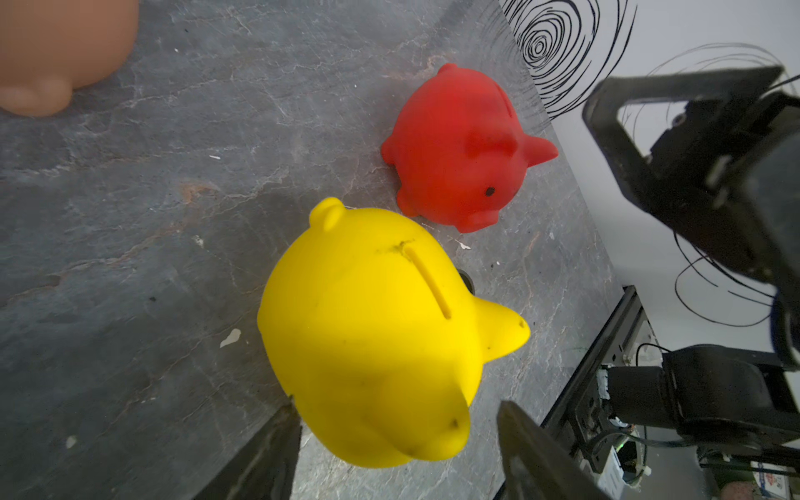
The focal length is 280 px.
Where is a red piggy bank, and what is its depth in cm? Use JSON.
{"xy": [459, 150], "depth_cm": 19.1}
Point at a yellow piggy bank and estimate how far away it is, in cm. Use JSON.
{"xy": [381, 337], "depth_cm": 10.2}
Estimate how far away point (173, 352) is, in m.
0.139
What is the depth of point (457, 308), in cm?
11.9
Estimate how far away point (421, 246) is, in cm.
12.1
